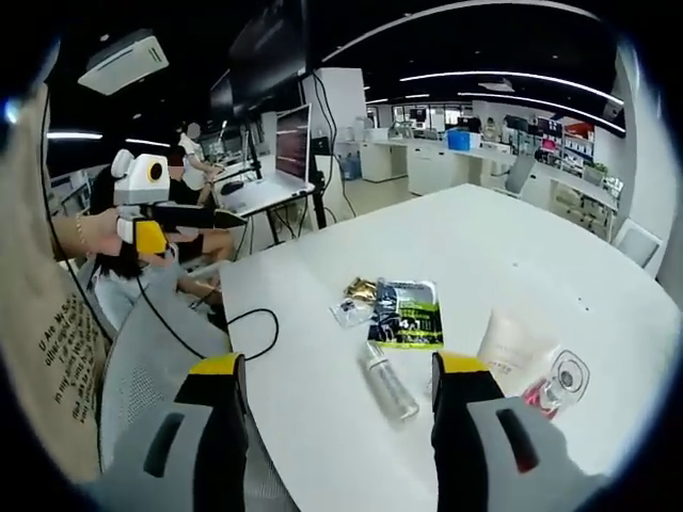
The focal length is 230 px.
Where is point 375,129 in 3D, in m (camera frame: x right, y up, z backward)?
(0.582, 2.056, -3.216)

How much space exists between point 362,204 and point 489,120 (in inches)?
168.79

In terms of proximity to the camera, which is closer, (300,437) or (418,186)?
(300,437)

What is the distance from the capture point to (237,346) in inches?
13.17

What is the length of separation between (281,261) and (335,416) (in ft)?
1.30

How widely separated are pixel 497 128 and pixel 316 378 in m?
5.92

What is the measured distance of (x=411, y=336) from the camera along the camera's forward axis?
0.32m

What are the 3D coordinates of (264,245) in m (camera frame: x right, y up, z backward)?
(-0.684, 0.091, -1.967)

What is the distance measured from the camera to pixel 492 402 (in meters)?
0.05

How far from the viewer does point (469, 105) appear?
13.146ft

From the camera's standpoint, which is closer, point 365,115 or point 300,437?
point 300,437

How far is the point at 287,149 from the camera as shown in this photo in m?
0.69

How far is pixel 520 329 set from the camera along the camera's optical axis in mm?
102

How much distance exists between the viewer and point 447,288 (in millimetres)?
393

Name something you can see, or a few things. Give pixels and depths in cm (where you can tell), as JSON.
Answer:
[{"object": "sachet", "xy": [407, 314], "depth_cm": 35.5}, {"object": "black cable", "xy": [276, 329]}, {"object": "seated person", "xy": [194, 160]}]

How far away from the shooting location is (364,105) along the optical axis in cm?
374.2

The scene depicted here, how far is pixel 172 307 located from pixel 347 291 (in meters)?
0.31

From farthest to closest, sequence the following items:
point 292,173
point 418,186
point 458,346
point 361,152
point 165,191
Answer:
point 361,152 > point 418,186 > point 292,173 > point 458,346 > point 165,191
